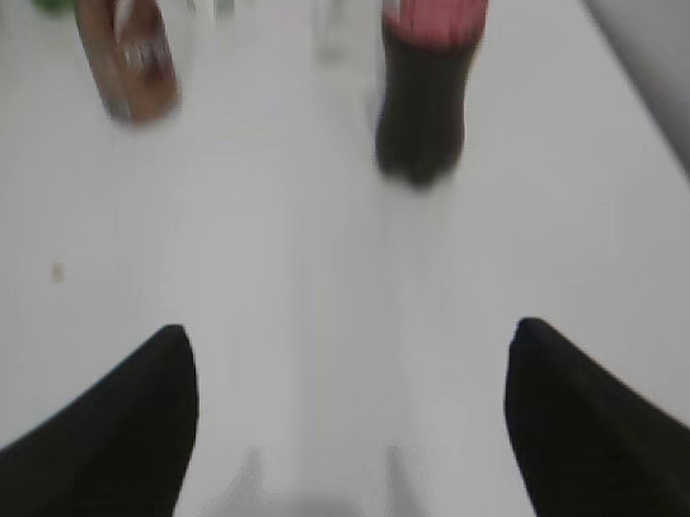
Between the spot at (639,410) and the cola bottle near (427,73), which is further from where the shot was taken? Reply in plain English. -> Between the cola bottle near (427,73) and the spot at (639,410), the one lying at greater depth is the cola bottle near (427,73).
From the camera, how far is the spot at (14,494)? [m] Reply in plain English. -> The spot at (14,494) is at a depth of 0.070 m.
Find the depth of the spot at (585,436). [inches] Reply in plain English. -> The distance between the lens and the spot at (585,436) is 3.4 in.
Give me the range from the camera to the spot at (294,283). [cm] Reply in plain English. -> Relative to the camera, the spot at (294,283) sits at a depth of 37.6 cm.
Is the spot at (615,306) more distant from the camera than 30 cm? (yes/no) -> Yes
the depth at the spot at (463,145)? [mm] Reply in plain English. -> Along the camera's viewing axis, the spot at (463,145) is 414 mm out.
